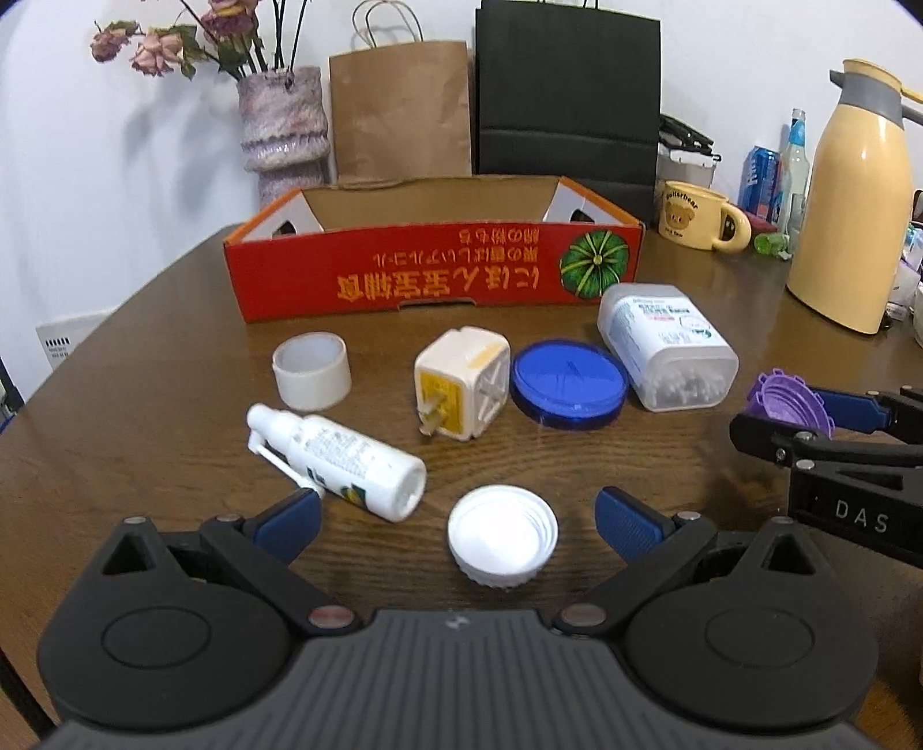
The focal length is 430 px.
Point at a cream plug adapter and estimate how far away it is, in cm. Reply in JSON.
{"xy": [462, 381], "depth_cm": 19.2}
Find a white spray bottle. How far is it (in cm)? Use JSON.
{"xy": [341, 459], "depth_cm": 16.9}
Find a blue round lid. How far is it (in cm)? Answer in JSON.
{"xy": [569, 384], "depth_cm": 22.9}
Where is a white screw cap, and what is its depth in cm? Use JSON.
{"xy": [502, 540], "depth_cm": 15.1}
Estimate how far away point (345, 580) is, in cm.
15.2
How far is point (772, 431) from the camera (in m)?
0.146
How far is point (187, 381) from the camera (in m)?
0.261
